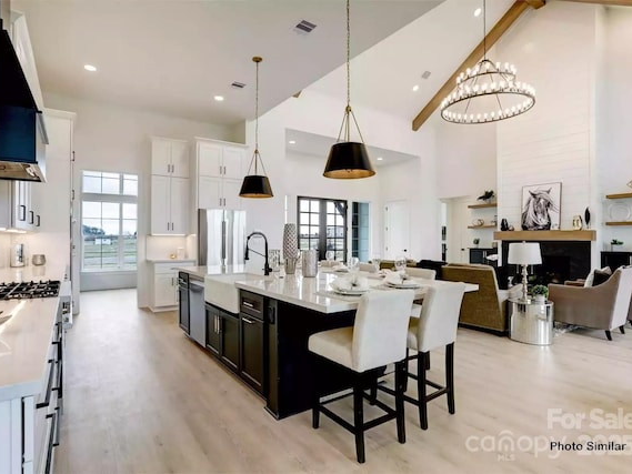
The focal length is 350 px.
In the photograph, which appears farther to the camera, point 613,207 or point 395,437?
point 613,207

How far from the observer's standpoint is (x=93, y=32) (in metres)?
3.73

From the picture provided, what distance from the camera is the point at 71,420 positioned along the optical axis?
2.42 m

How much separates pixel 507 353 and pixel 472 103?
7005mm

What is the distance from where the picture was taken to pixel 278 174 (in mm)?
6892

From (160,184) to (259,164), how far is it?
1.82 metres

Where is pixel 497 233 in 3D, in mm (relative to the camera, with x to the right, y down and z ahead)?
(3964, -72, 7782)

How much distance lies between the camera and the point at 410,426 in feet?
7.84

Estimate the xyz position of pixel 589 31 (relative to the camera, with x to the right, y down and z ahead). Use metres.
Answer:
(5.11, -3.85, 6.69)

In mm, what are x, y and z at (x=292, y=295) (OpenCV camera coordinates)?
(-150, 373, 2208)

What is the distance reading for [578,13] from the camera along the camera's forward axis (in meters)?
6.84

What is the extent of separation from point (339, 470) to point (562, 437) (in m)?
1.50

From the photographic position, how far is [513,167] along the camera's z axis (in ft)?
25.5

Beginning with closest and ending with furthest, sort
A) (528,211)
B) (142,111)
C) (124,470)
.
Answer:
(124,470) → (142,111) → (528,211)

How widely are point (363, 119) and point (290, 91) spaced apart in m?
3.48

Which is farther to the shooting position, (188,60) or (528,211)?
(528,211)

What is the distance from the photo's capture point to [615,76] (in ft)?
22.2

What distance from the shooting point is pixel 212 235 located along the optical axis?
600cm

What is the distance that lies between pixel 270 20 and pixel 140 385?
3.73 m

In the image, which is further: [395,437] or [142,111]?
[142,111]

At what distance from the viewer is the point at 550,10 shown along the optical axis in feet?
23.6

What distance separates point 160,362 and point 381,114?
24.7 feet

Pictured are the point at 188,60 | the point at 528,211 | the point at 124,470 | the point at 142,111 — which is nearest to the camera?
the point at 124,470
